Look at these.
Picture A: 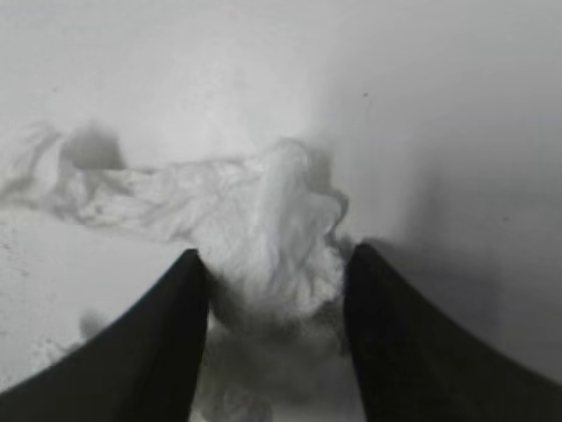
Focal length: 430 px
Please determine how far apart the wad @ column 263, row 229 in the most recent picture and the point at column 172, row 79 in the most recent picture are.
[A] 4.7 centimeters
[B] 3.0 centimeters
A
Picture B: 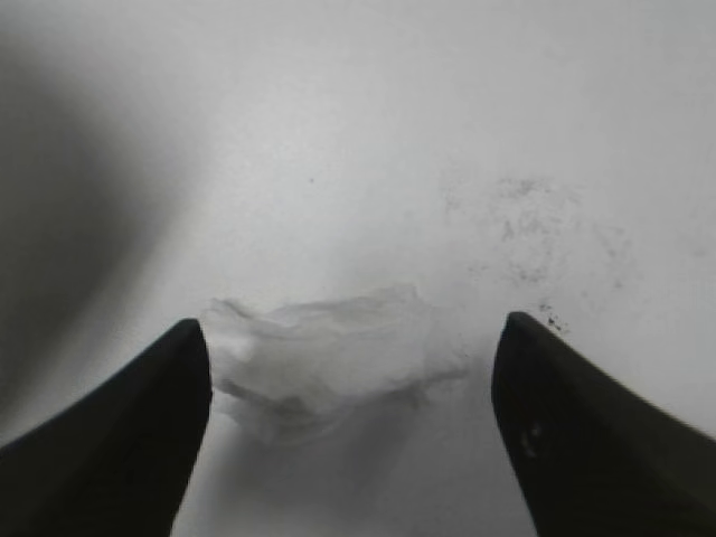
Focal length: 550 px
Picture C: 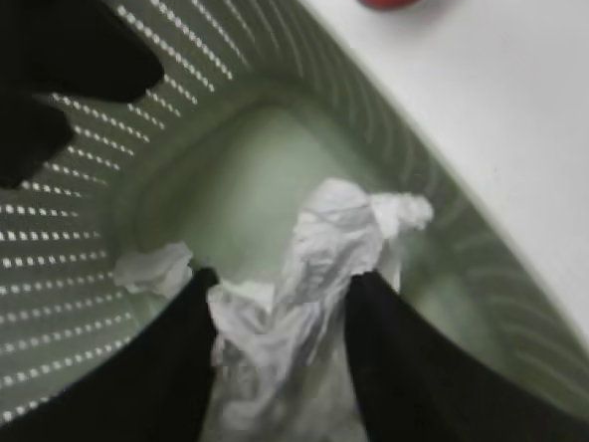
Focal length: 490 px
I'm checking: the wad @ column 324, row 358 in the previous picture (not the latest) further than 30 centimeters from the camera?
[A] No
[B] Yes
A
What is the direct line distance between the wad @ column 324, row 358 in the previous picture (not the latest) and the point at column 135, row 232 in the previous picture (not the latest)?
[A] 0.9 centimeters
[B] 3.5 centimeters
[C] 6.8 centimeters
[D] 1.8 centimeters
C
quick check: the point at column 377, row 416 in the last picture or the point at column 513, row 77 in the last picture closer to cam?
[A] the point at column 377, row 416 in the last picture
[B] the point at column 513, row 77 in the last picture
A
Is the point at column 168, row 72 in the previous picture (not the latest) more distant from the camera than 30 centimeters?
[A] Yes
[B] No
B
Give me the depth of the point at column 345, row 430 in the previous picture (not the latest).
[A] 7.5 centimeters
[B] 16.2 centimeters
B
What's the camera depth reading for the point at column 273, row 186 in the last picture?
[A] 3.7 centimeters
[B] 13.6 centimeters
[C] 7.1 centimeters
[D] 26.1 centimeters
D
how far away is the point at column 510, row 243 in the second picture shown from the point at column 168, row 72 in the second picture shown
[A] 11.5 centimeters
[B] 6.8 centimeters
A
